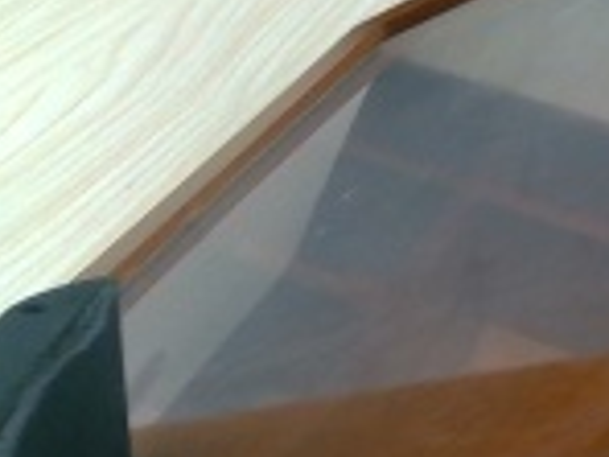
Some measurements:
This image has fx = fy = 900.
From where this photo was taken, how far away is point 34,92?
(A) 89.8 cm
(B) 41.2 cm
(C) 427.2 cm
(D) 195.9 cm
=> B
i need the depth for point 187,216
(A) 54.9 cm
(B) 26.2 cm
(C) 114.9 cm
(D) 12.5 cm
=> B
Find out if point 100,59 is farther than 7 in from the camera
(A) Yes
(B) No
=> A
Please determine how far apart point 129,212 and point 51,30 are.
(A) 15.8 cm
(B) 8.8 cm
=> A
